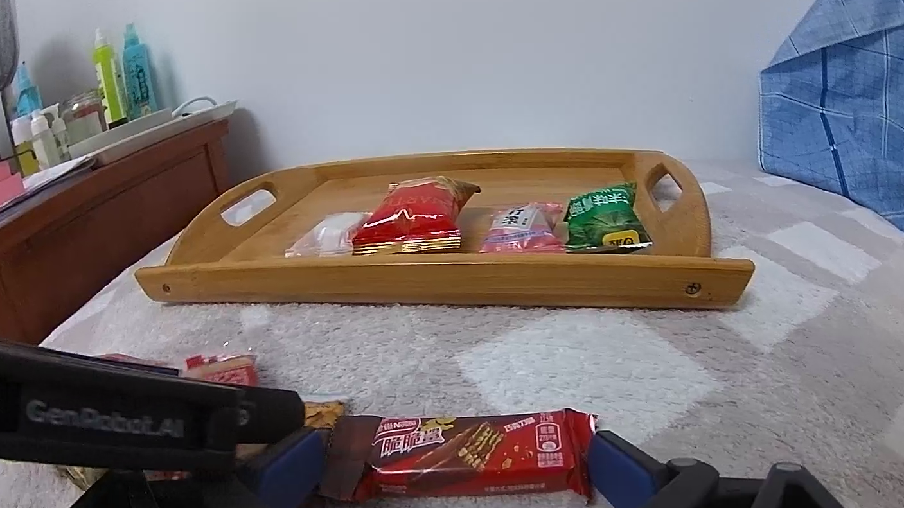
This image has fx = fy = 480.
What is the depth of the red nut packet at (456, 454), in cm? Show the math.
Physical span ≈ 2.4 cm
Opposite edges: (456, 418), (458, 495)
Span in pixels = √((458 - 456)² + (495 - 418)²) = 77 px
Distance from the camera = focal length × physical span / span in pixels = 480 × 2.4 / 77 = 15.0 cm
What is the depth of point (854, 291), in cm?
22.5
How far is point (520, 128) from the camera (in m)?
0.64
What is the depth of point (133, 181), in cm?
47.8
